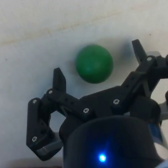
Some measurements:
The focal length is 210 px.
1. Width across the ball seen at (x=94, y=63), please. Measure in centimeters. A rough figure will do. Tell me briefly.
4 cm or so.
